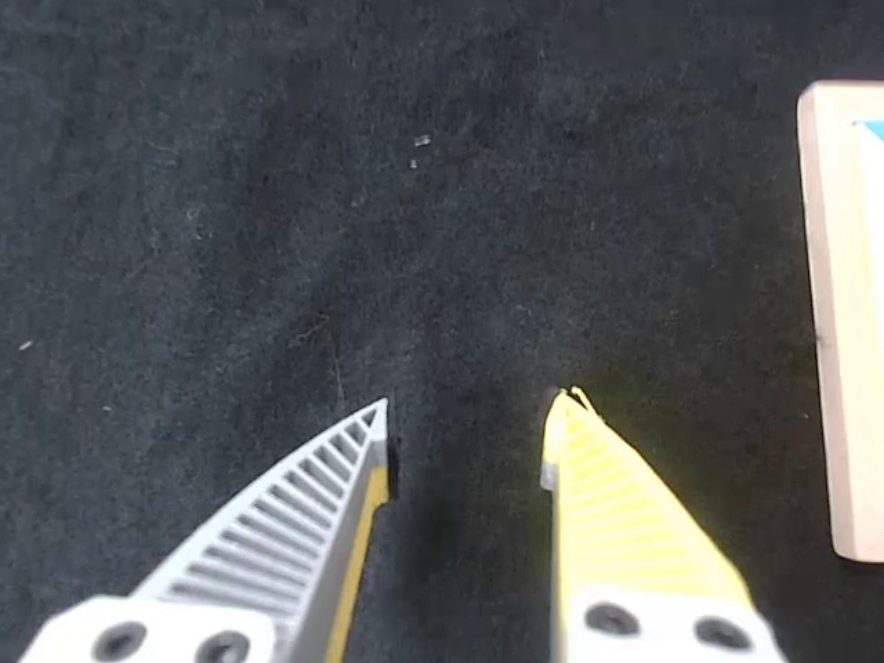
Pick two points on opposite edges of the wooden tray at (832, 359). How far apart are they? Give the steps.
Actual size ≈ 12.1 cm
Edges: (840, 82), (840, 555)
Apparent size = 555 - 82 = 473 px
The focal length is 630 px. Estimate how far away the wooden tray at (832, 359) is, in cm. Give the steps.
Depth = focal length × actual size / apparent size = 630 × 12.1 / 473 = 16.1 cm
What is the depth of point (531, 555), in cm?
14.9
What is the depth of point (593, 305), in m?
0.157
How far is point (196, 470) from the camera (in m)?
0.148
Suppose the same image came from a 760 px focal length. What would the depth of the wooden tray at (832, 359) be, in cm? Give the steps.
Depth = focal length × actual size / apparent size = 760 × 12.1 / 473 = 19.4 cm
